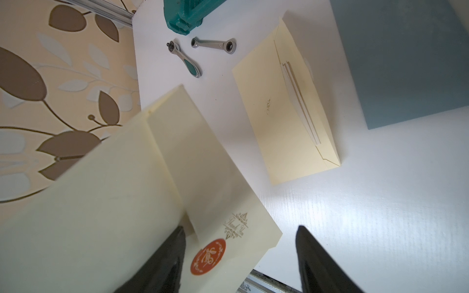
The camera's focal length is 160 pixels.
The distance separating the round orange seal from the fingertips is 3cm.
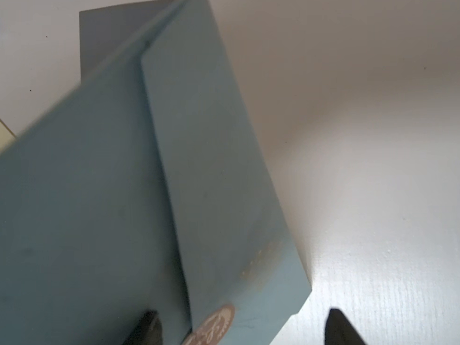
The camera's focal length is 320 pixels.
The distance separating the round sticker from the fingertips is 4cm.
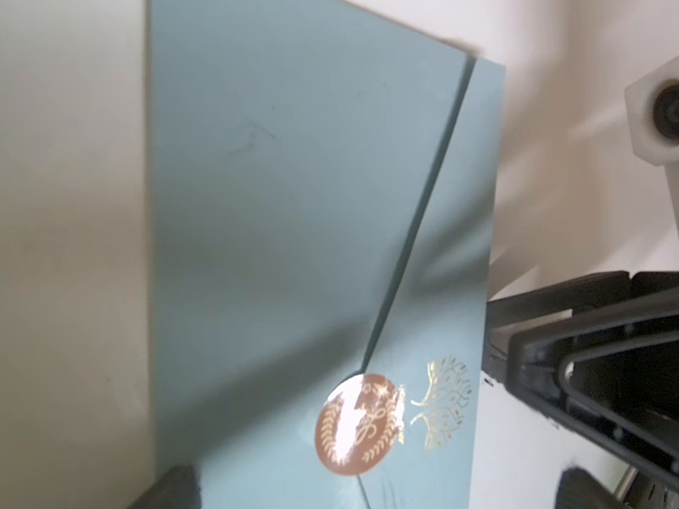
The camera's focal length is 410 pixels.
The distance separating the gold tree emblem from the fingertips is 6cm.
